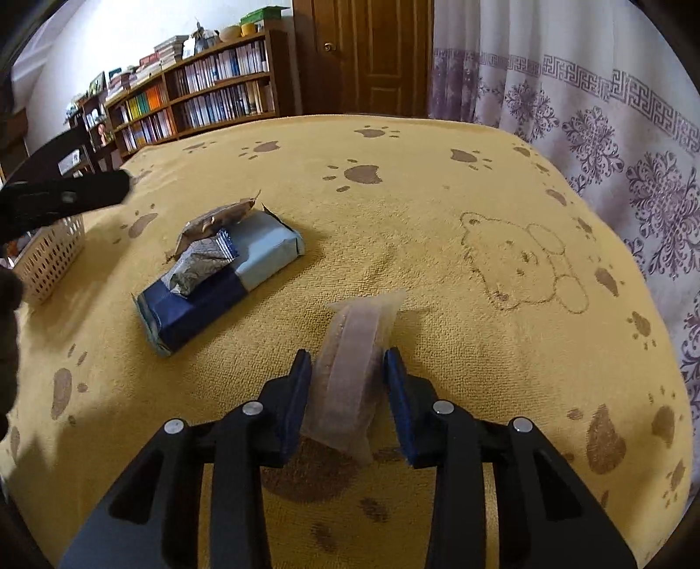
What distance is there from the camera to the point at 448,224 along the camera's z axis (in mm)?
196

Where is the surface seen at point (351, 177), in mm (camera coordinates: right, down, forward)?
(3, -108, 249)

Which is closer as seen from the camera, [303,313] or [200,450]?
[200,450]

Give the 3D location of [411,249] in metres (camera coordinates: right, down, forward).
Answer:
(0.043, -0.027, 0.179)

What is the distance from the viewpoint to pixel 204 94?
1.221 m

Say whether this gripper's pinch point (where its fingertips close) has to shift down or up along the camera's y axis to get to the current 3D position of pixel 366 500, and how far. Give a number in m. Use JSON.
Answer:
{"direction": "down", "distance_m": 0.051}

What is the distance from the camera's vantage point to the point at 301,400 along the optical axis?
3.52 inches

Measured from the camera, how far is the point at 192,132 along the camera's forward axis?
1411 mm

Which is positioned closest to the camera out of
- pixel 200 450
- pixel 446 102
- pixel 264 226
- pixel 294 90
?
pixel 200 450

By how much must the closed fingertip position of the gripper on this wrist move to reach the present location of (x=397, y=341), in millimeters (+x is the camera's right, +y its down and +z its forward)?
(24, -9, 6)

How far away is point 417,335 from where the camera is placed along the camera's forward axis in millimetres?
137

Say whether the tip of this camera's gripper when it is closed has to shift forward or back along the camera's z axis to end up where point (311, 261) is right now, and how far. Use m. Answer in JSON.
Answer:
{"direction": "forward", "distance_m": 0.046}

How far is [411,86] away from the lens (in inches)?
47.72

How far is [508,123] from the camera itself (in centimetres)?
59.1

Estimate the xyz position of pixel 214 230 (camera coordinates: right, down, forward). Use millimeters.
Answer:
(-88, -38, 160)

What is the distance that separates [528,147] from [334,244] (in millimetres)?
398

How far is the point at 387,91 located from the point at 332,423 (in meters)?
1.700

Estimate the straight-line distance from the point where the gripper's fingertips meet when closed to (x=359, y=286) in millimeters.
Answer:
48

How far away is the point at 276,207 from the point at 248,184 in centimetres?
6.6

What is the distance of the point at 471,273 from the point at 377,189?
0.387ft

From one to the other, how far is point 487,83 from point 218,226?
1.002 meters

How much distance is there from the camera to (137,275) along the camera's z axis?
7.03 inches

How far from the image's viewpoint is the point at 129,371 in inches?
4.86

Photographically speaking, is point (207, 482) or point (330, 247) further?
point (330, 247)

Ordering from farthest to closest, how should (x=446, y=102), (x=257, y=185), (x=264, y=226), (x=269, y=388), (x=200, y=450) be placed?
(x=446, y=102) → (x=257, y=185) → (x=264, y=226) → (x=269, y=388) → (x=200, y=450)

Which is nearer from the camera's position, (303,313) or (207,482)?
(207,482)

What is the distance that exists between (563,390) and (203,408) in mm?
192
